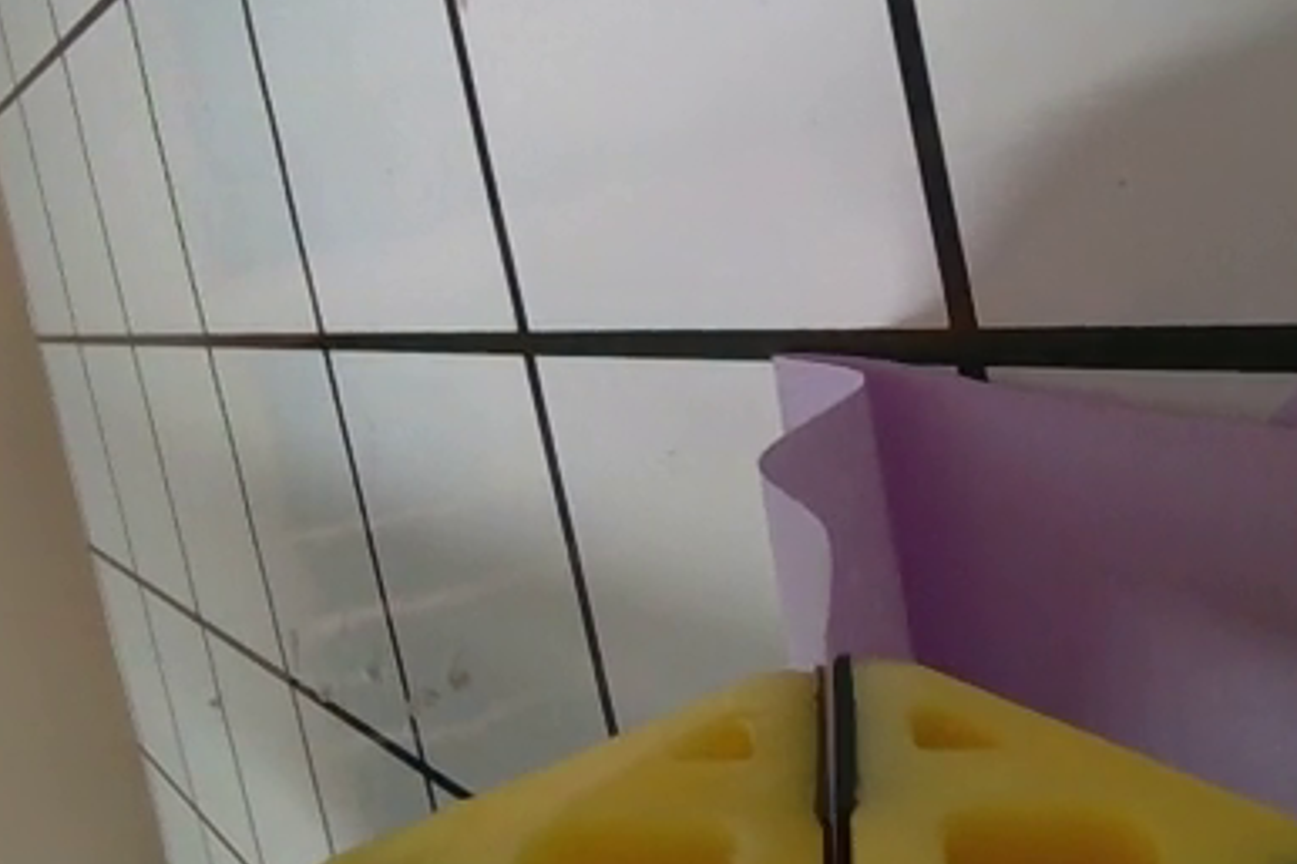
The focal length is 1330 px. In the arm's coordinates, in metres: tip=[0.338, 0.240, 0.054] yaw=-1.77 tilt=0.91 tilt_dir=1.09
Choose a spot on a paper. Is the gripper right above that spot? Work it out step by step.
Paper: pixel (1187, 586)
Spot straight below the gripper: (1186, 562)
Gap right in the picture ≈ 0.000 m
Gap up in the picture ≈ -0.002 m
Picture right, in the arm's axes = (cos(yaw), sin(yaw)) = (cos(-1.77), sin(-1.77)) = (-0.198, -0.980)
Picture up, in the arm's axes = (-sin(yaw), cos(yaw)) = (0.980, -0.198)
Move = gap right × picture right + gap up × picture up = 0.000 × (-0.198, -0.980) + (-0.002) × (0.980, -0.198) = (-0.002, 0.000) m
Target = tip + move = (0.338, 0.240) + (-0.002, 0.000) = (0.336, 0.240) m
Length of the move = √((-0.002)² + 0.000²) = 0.002 m
Lined up (within 0.02 m)? 0.002 < 0.02, so yes
